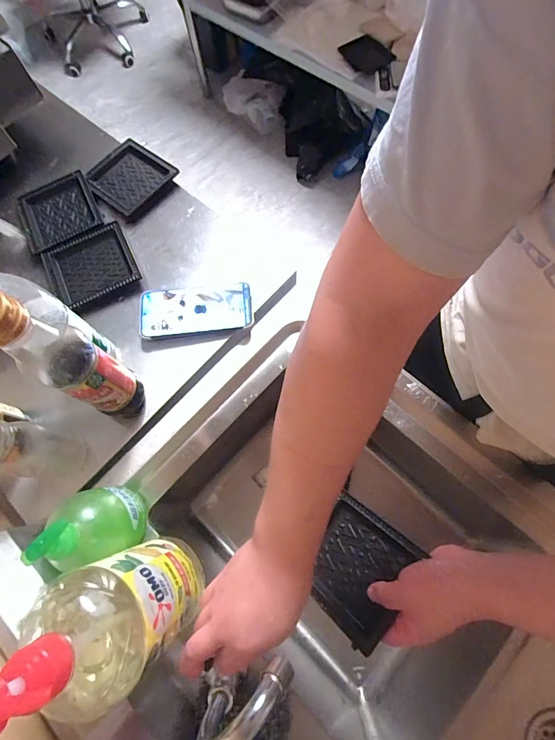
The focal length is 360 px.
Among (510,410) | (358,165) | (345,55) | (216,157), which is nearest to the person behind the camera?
(510,410)

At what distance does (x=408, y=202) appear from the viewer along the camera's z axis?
0.194 m

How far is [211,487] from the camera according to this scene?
678 millimetres

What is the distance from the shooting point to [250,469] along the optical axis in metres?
0.692

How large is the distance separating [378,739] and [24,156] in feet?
3.845

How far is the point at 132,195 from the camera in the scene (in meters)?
0.645

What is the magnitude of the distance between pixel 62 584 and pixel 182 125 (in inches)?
97.73

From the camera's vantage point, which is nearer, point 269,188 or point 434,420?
point 434,420

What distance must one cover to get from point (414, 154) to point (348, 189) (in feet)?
5.841

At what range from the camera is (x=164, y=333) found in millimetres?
534

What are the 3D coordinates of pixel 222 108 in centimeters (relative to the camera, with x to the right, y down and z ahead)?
(-31.3, -149.1, 204.3)

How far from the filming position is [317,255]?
1.710 m

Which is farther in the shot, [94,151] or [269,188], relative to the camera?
[269,188]

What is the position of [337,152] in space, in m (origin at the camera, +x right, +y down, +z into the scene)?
(0.305, -1.102, 1.815)

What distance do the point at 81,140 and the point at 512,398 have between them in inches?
37.29

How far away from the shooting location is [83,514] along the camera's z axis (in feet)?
1.289

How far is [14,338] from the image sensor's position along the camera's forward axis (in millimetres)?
298

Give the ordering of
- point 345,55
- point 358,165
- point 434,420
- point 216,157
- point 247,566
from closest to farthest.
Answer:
1. point 247,566
2. point 434,420
3. point 345,55
4. point 358,165
5. point 216,157

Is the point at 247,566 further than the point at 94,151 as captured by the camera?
No

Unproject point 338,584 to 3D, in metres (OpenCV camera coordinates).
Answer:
(0.074, 0.261, 0.436)

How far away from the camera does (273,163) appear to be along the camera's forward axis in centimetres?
191.1

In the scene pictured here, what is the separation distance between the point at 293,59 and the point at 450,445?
1.737m

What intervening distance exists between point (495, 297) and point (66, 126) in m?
0.895
